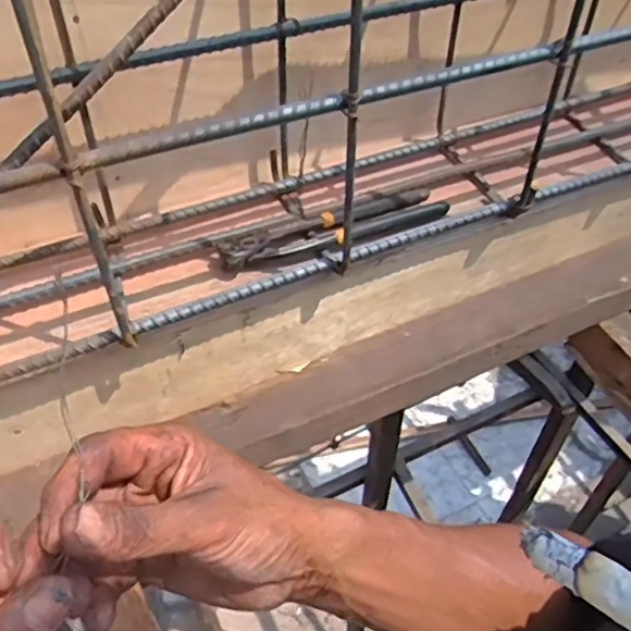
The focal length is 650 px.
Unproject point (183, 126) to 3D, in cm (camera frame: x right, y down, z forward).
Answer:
(-11.7, -16.7, 57.6)

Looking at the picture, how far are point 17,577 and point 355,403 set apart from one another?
0.409 meters

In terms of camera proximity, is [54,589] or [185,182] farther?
[185,182]

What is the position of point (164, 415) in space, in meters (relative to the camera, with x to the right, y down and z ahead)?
(-0.139, 0.092, 0.602)

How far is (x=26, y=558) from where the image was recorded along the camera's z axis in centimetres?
25.0

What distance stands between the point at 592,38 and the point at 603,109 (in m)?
0.292

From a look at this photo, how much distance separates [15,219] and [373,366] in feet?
1.180

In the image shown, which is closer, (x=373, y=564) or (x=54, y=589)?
(x=54, y=589)

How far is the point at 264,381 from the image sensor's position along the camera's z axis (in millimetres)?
646

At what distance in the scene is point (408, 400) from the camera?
674 millimetres

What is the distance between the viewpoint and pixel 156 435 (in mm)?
304

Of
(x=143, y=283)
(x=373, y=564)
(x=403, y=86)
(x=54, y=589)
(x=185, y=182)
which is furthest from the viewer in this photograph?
(x=185, y=182)

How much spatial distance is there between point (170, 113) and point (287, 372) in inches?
10.48

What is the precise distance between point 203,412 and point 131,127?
10.33 inches

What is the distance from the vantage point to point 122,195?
0.592 m

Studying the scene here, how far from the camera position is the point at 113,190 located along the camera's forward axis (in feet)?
1.930

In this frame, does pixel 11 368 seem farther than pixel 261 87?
No

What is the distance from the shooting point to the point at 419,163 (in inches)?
27.14

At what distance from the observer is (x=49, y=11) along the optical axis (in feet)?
1.507

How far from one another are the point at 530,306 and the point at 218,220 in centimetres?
35.2

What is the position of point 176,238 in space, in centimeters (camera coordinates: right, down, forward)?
(-12.8, -7.1, 60.0)

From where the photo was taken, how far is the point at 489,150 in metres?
0.704

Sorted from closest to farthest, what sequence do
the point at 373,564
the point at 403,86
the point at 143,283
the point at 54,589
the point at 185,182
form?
the point at 54,589
the point at 373,564
the point at 403,86
the point at 143,283
the point at 185,182
